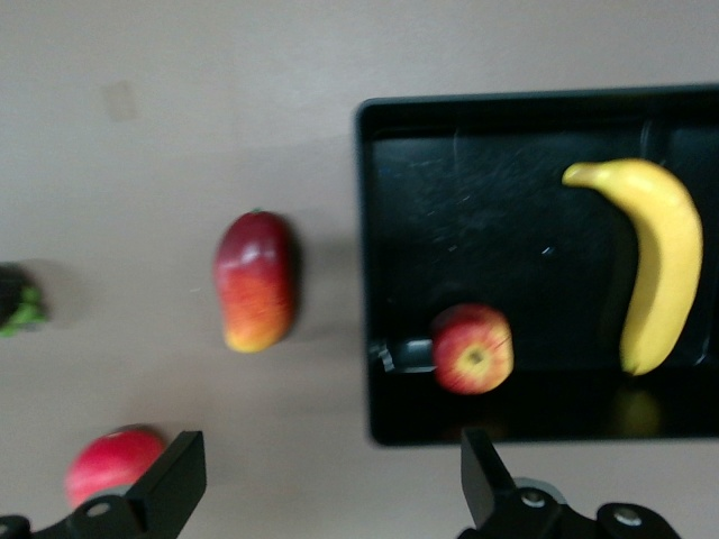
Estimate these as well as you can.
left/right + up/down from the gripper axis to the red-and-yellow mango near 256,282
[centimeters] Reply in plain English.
Aligning the claw with the red-and-yellow mango near 256,282 in the gripper frame takes 7.2 cm to the left and 4.1 cm up.

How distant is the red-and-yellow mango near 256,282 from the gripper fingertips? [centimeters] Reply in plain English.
From the fingertips, the distance to the red-and-yellow mango near 256,282 comes to 19.3 cm.

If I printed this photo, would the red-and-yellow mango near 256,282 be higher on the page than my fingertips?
Yes.

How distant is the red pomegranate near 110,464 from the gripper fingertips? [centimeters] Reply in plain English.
From the fingertips, the distance to the red pomegranate near 110,464 comes to 32.3 cm.

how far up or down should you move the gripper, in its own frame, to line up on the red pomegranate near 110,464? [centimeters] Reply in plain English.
For the arm to point straight at the red pomegranate near 110,464, its up/down shift in the gripper's frame is 12.5 cm down.

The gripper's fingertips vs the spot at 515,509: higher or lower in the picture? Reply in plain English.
In the picture, the gripper's fingertips appear higher than the spot at 515,509.

